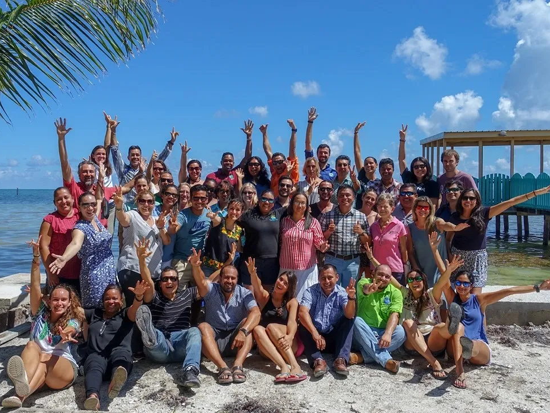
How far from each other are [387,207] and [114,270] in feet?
11.3

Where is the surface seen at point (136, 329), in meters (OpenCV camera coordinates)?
(-1.53, 1.35, 5.20)

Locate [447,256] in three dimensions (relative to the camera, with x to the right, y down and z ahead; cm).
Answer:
(229, 66, 628)

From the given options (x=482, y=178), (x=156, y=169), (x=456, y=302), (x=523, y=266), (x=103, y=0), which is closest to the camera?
(x=103, y=0)

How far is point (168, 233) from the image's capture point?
5.96 metres

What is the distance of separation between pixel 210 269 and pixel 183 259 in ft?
1.24

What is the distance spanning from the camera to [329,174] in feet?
24.7

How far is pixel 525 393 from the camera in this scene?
479 cm

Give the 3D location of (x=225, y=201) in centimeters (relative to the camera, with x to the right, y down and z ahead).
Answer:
(-68, -7, 654)

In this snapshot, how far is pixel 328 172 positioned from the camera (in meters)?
7.55

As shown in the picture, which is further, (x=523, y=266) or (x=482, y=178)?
(x=482, y=178)

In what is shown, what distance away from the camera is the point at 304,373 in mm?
5123

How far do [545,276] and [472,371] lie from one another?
468 inches

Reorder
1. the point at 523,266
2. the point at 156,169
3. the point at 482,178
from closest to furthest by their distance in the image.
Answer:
the point at 156,169 < the point at 523,266 < the point at 482,178

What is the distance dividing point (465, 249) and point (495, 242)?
2107cm

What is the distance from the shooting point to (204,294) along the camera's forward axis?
221 inches

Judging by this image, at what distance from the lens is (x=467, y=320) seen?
542 centimetres

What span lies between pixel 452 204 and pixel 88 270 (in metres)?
4.69

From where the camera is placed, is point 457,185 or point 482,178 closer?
point 457,185

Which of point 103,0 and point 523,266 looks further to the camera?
point 523,266

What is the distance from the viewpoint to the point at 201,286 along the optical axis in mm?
5570

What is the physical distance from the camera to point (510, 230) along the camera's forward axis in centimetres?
3452

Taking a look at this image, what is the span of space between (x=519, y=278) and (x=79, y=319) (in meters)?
13.8
